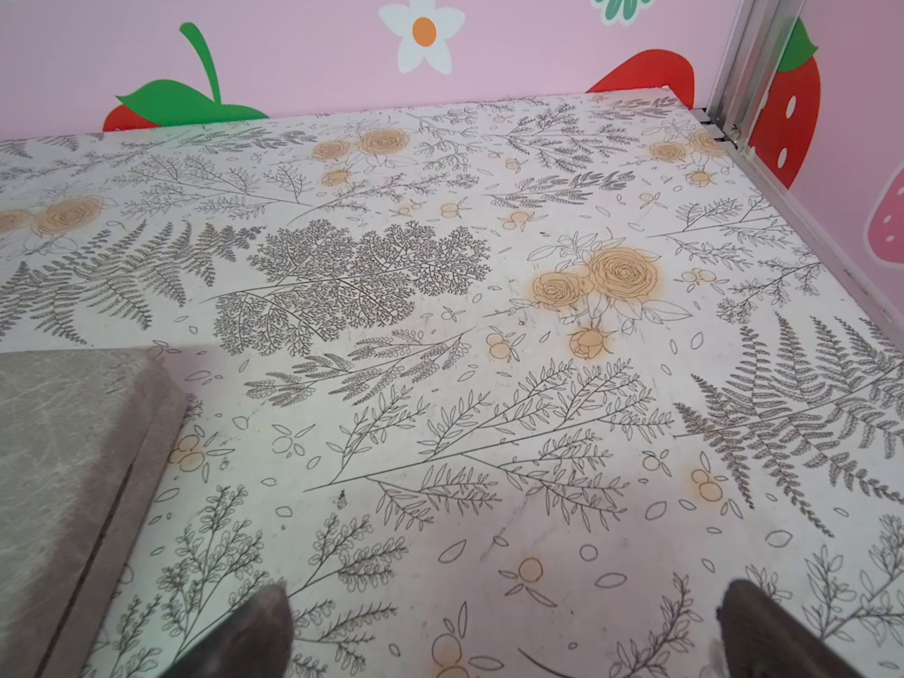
**Question:** Need the left-right offset of the grey marbled case at [10, 520] wrt the fingertips. (Unit: metres) Round it.
**Answer:** left: 0.18 m

**Question:** How much approach distance remains between the fingertips and the grey marbled case at [10, 520] in metres? Round it.
**Answer:** approximately 0.05 m

